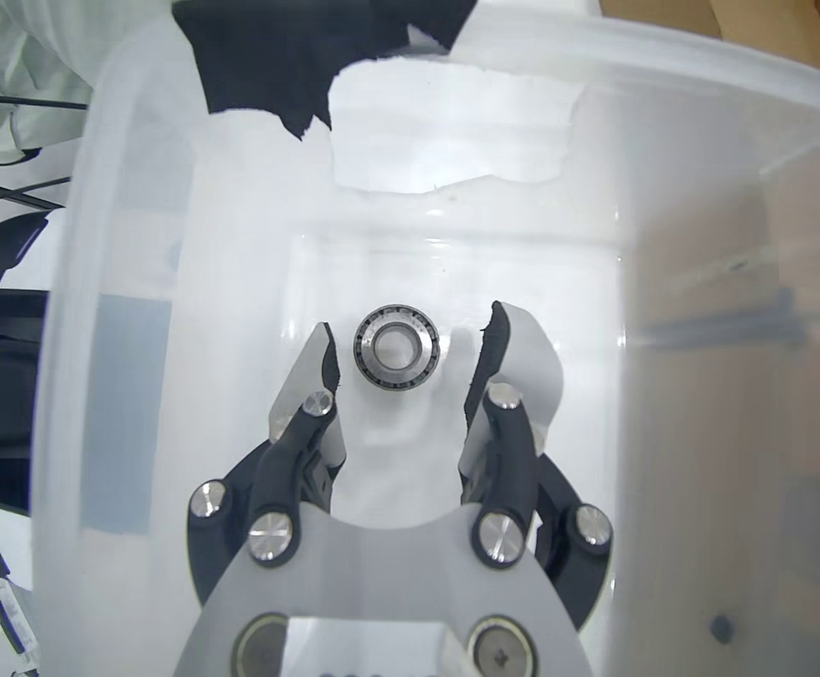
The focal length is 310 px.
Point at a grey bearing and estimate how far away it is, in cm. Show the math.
Pixel: (397, 351)
Opposite edges: (353, 347), (439, 347)
Apparent size = 439 − 353 = 86 px
True size ≈ 3.9 cm
Depth = focal length × true size / apparent size = 310 × 3.9 / 86 = 14.1 cm
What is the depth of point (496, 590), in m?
0.05
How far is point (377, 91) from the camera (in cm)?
7.7
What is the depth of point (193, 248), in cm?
15.4
